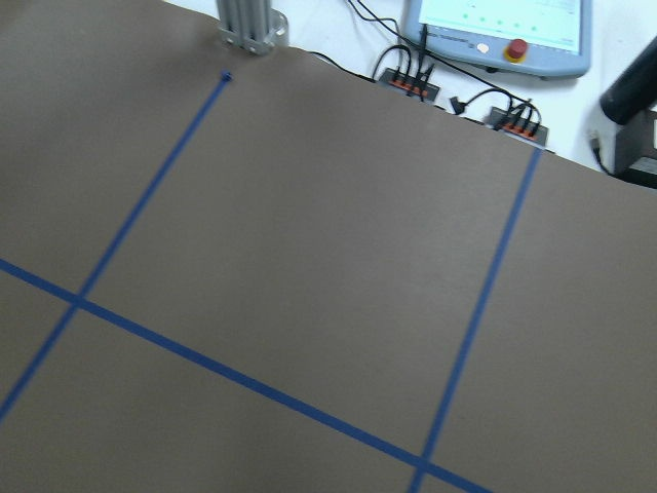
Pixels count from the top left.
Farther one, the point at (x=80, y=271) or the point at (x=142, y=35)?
The farther one is the point at (x=142, y=35).
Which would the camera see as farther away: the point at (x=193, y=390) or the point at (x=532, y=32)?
The point at (x=532, y=32) is the farther one.
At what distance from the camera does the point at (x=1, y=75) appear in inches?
23.4 inches.
